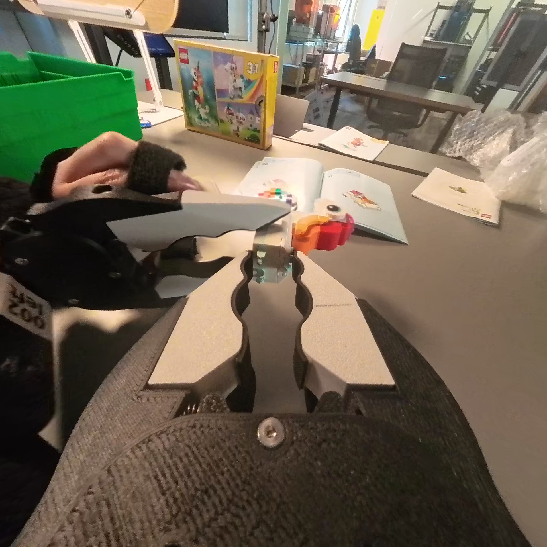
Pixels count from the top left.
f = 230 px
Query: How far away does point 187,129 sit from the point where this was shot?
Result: 51.5 centimeters
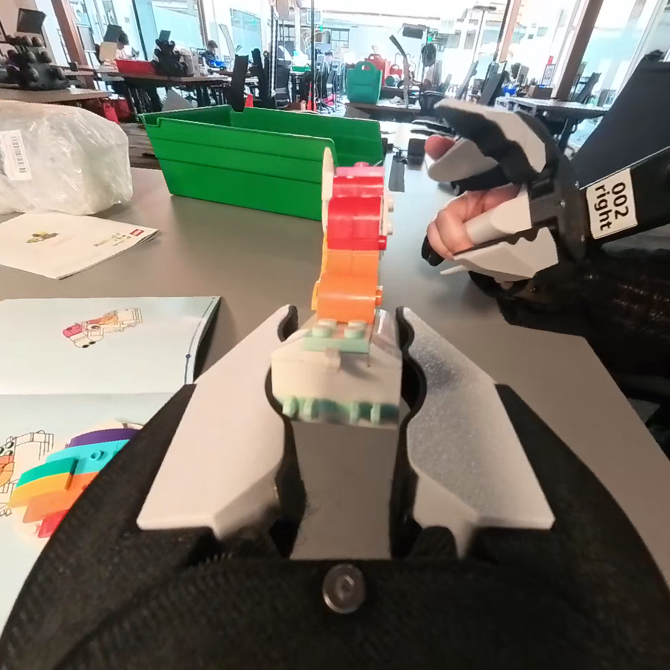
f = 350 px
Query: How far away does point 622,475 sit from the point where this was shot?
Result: 19.1 centimeters
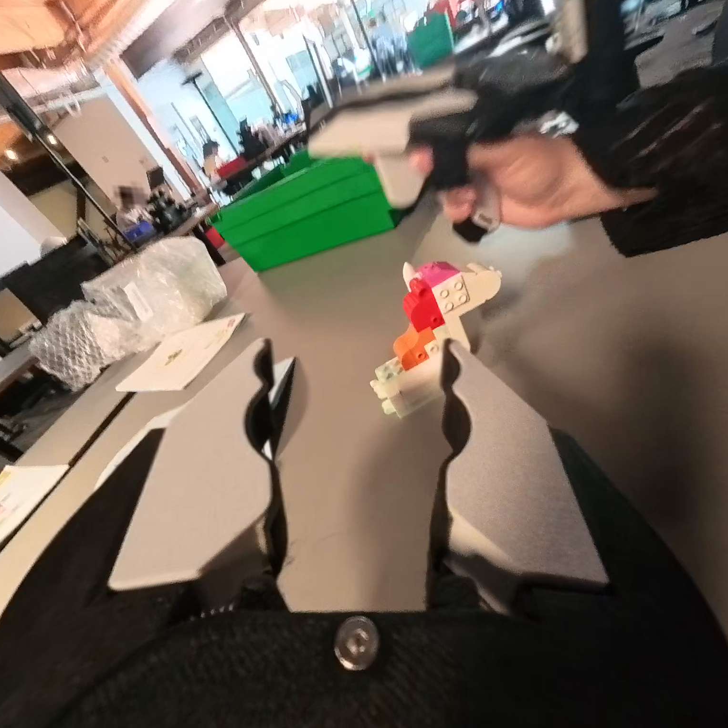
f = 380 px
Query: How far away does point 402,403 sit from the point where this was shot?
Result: 22.7 centimeters
